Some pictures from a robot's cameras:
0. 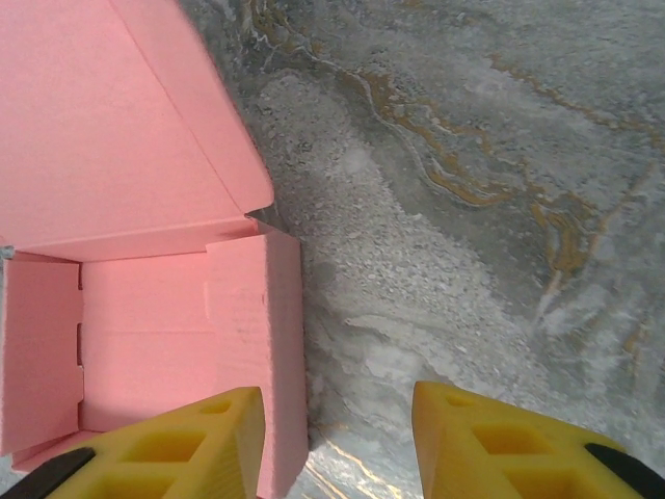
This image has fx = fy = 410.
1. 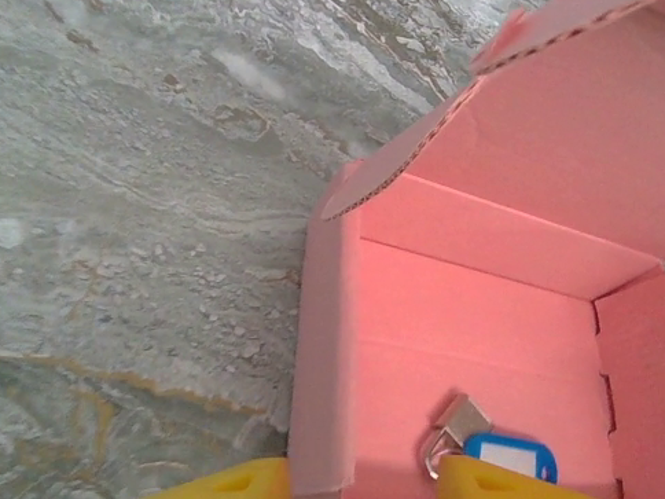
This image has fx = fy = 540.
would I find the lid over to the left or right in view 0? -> left
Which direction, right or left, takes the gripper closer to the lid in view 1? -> right
